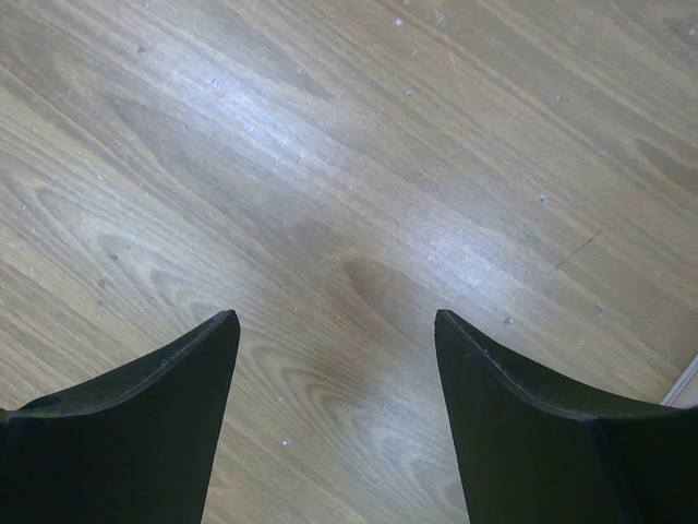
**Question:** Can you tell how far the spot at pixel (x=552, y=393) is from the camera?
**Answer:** around 76 millimetres

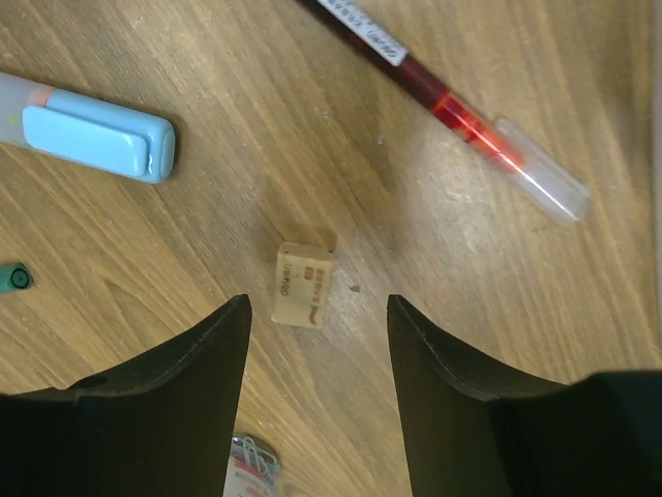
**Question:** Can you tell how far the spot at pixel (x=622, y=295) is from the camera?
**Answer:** around 168 millimetres

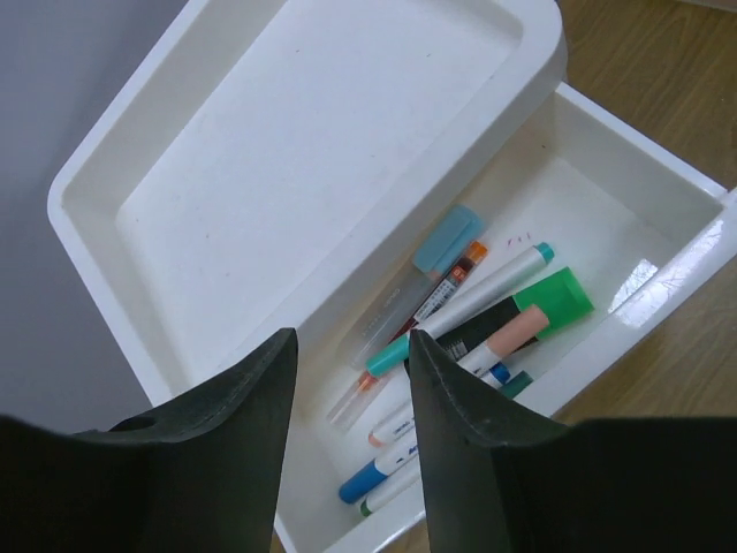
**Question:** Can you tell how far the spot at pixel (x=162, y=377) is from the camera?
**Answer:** around 239 millimetres

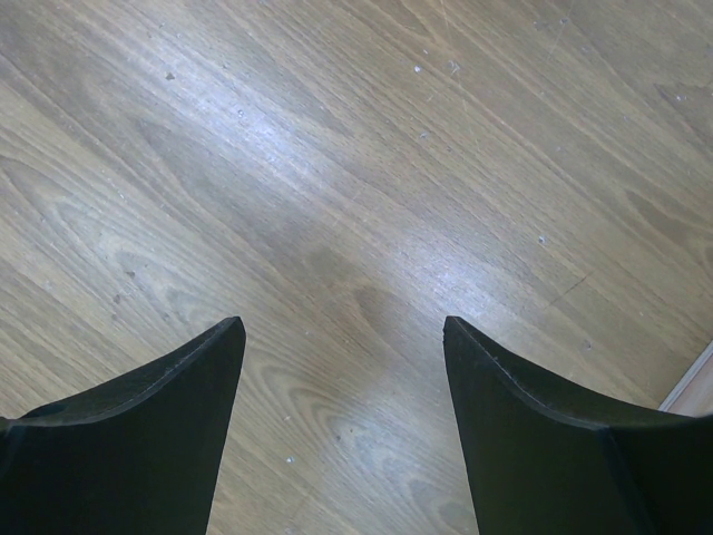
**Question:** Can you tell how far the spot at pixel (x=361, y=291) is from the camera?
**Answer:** around 251 millimetres

